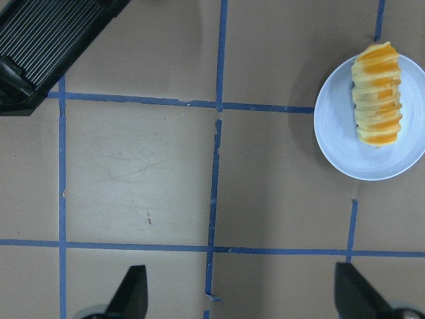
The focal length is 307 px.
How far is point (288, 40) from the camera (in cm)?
47.3
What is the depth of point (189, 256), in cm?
51.5
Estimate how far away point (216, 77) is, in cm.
47.4
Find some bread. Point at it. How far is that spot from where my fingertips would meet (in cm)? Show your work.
Where the fingertips would meet: at (237, 270), depth ≈ 16.0 cm
Bread: at (376, 92), depth ≈ 43.9 cm
Ahead = object depth - fingertip depth = 43.9 - 16.0 = 27.9 cm
Right of the fingertips ≈ 21.9 cm
Down from the fingertips ≈ -15.3 cm
Straight-line distance = √(ahead² + right² + down²) = √(27.9² + 21.9² + (-15.3)²) = 38.6 cm
